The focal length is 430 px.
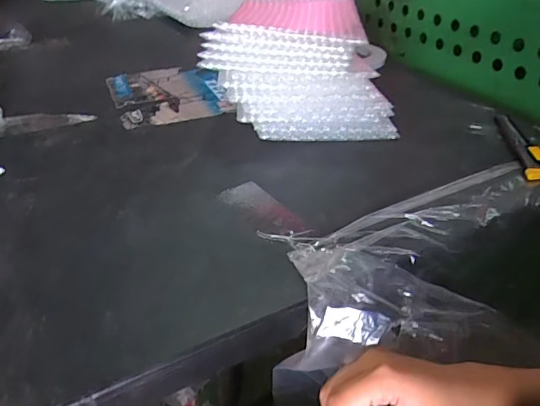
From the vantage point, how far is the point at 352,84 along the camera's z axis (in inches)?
20.76

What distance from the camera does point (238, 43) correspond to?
0.513 metres

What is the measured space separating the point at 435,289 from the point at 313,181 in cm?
17.4

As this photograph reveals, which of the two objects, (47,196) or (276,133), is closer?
(47,196)

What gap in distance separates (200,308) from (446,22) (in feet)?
2.840

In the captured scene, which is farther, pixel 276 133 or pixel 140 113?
pixel 140 113

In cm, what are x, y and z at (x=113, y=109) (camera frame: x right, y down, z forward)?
(-22.6, -13.6, 62.0)

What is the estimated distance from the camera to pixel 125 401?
0.976 feet

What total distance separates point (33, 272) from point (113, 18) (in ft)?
2.598

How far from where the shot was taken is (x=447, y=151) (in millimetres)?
551

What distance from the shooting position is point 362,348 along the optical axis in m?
0.327

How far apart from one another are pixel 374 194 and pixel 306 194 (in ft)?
0.254

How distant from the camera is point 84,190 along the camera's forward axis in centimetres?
46.3

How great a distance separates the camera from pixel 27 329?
31.9cm

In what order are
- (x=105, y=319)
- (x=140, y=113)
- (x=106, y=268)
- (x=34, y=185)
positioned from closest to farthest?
(x=105, y=319) < (x=106, y=268) < (x=34, y=185) < (x=140, y=113)

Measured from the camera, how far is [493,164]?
52.6 cm

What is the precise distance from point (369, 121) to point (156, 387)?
0.402 meters

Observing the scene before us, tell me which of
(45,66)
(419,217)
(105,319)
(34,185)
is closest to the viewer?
(105,319)

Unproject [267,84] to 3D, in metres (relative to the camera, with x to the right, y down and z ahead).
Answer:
(-0.003, -0.143, 0.512)

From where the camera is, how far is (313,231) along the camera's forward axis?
40.9 cm

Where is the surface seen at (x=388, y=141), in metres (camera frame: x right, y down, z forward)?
(0.157, -0.082, 0.563)

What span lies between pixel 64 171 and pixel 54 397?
0.940ft
